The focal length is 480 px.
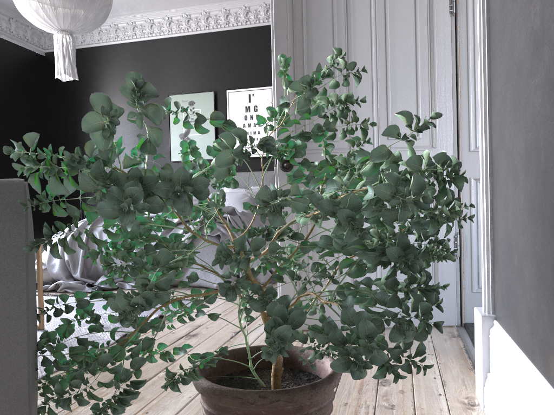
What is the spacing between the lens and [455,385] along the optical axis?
1.95m

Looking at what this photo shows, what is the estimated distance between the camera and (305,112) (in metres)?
1.12

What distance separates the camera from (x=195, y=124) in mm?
1048

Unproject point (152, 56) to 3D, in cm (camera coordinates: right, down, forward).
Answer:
(-202, -261, 777)

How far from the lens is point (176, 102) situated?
1.02 meters

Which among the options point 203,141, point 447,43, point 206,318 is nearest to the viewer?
point 447,43

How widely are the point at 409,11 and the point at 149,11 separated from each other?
231 inches

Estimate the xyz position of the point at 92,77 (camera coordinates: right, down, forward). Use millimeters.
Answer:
(-3103, -2346, 8055)

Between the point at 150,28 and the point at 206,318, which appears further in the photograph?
the point at 150,28

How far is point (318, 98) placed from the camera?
1.06 metres

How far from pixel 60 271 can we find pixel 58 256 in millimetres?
4386

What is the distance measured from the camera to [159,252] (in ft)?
2.62

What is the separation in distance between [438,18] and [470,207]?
3.74 feet

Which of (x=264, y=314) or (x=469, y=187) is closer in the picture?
(x=264, y=314)

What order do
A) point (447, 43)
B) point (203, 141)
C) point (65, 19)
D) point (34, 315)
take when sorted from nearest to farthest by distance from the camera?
point (34, 315)
point (447, 43)
point (65, 19)
point (203, 141)

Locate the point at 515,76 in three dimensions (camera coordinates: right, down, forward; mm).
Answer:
(664, -393, 1337)

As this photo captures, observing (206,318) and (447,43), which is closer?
(447,43)

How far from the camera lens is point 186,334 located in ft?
9.41

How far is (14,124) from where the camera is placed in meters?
7.59

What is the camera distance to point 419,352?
75 centimetres

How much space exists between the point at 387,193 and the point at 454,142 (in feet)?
7.94

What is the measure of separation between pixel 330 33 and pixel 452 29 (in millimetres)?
732

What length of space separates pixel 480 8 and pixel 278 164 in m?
1.40
